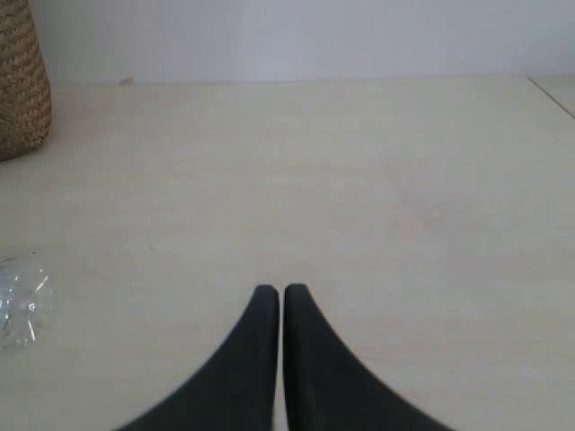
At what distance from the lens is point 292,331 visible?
92 mm

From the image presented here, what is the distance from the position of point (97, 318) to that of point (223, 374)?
284 millimetres

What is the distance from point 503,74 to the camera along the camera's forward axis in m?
0.654

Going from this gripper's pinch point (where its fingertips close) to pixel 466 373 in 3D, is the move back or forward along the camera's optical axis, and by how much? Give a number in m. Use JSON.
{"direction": "forward", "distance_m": 0.160}

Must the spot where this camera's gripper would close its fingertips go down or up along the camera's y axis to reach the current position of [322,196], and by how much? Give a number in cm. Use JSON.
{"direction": "up", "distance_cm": 3.2}

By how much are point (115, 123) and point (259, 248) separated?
11.93 inches

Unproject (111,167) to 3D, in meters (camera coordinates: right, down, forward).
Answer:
(-0.188, -0.031, 0.482)

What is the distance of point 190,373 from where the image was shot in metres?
0.285

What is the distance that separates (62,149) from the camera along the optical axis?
1.690 ft

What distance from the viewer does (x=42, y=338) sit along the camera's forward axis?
1.016 feet

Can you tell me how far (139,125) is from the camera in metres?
0.558

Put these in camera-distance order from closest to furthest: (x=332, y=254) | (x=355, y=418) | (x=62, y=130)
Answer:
(x=355, y=418) → (x=332, y=254) → (x=62, y=130)

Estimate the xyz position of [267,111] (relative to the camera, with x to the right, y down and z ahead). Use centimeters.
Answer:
(-2.4, -11.1, 58.2)

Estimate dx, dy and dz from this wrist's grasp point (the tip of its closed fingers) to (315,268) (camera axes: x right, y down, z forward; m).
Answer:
(0.025, 0.026, 0.234)

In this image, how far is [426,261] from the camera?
0.358m

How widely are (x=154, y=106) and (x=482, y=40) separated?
0.461 metres

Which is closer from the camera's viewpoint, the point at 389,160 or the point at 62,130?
the point at 389,160

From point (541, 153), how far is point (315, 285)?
313 millimetres

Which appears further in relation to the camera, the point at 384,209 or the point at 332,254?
the point at 384,209

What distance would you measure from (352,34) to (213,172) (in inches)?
11.64

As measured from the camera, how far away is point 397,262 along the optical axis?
0.358 m

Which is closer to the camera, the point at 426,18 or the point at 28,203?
the point at 28,203

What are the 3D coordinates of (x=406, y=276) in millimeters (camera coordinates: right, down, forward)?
(94, 62, 346)

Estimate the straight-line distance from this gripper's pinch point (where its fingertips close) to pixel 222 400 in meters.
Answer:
0.055

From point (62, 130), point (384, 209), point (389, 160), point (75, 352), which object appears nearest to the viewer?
point (75, 352)

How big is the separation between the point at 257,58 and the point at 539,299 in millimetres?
467

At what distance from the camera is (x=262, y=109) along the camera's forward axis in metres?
0.587
